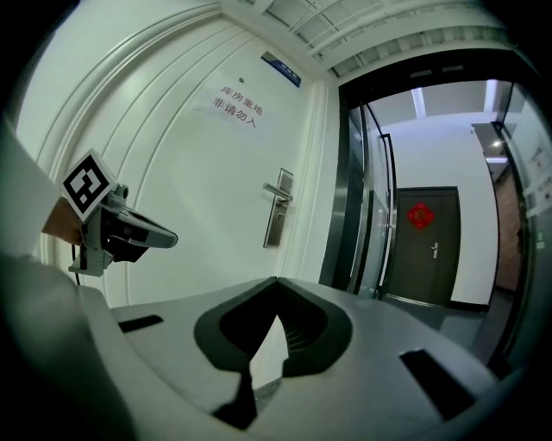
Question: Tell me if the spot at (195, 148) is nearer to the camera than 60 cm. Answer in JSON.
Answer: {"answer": true}

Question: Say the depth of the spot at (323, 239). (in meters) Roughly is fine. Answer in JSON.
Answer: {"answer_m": 0.66}

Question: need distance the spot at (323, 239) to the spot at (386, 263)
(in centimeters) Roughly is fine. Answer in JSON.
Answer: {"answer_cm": 98}

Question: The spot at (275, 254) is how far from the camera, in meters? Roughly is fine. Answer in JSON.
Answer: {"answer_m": 0.52}

